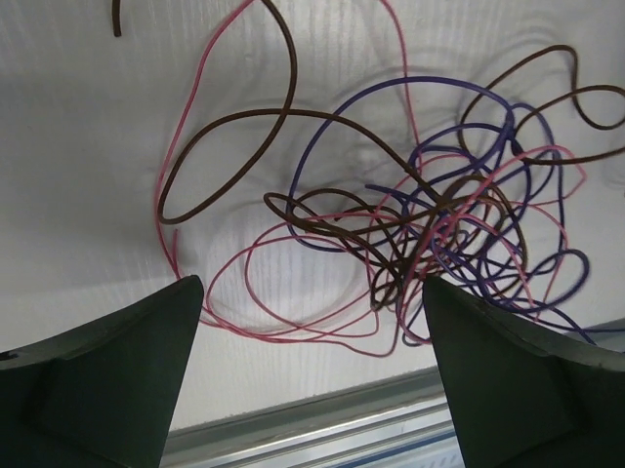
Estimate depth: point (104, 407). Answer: 0.082 m
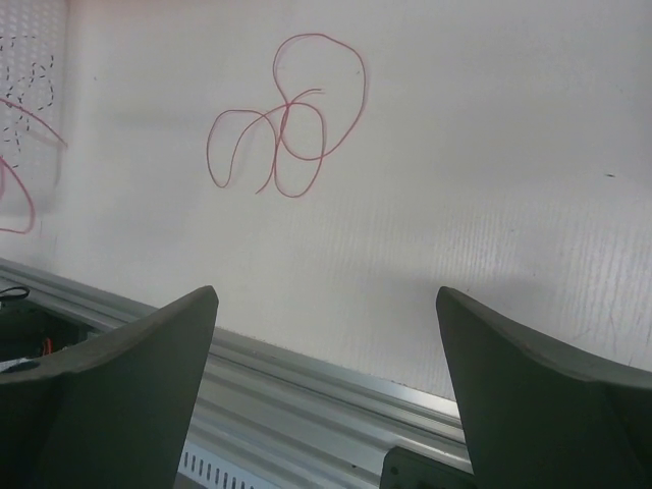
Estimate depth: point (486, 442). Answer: 0.103 m
